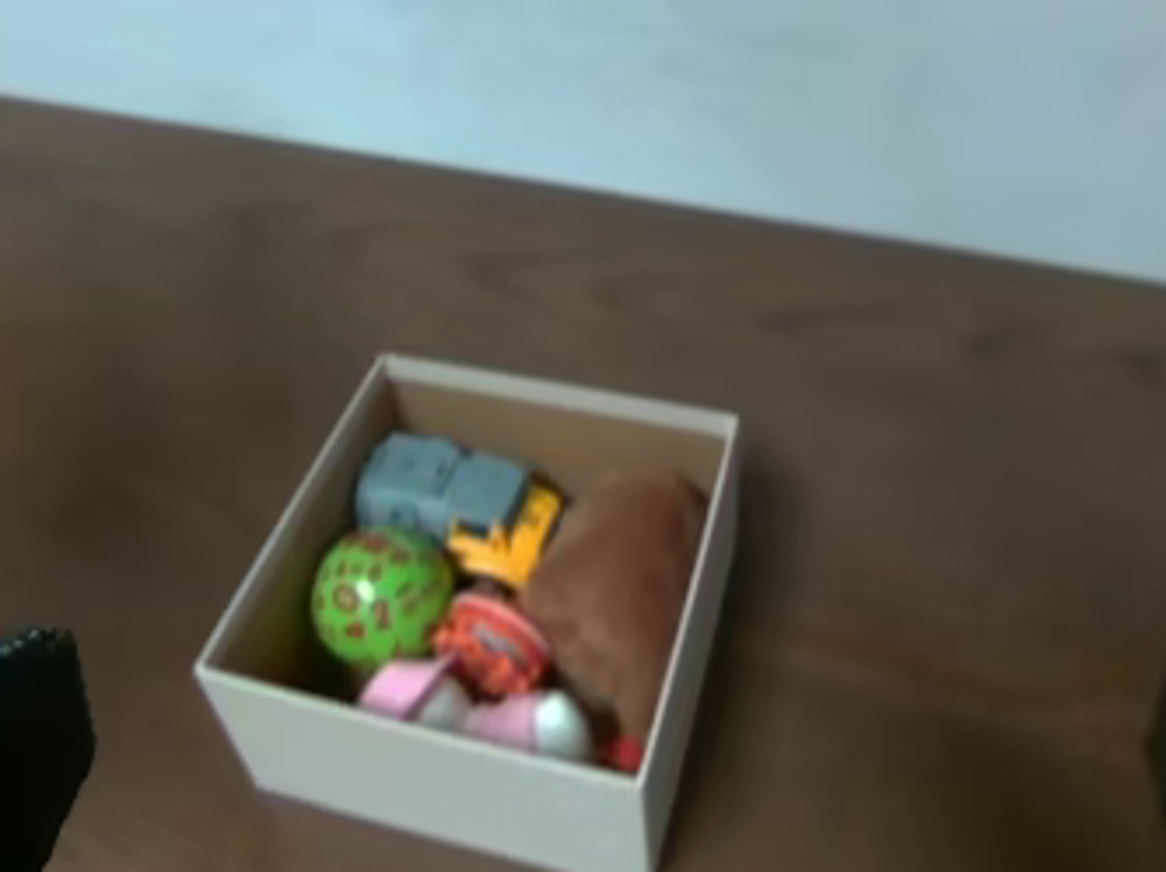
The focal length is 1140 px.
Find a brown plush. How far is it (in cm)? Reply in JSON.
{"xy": [607, 590], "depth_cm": 49.8}
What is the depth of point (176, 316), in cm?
77.0
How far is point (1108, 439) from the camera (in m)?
0.649
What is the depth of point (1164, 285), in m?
0.740
